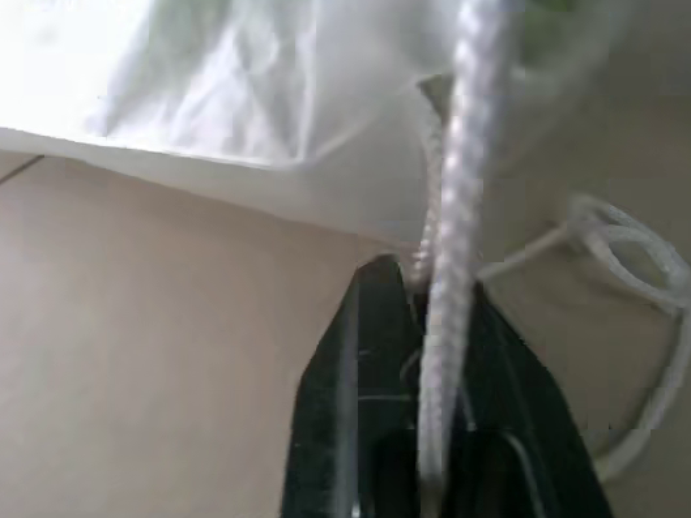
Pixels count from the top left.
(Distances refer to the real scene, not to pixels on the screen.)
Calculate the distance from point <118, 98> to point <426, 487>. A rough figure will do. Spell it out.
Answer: Ten centimetres.
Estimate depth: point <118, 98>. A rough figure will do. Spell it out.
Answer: Eleven centimetres.
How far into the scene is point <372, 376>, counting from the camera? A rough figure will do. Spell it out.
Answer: Six centimetres.
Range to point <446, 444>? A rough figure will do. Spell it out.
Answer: Six centimetres.
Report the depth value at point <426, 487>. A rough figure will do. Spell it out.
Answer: Six centimetres.
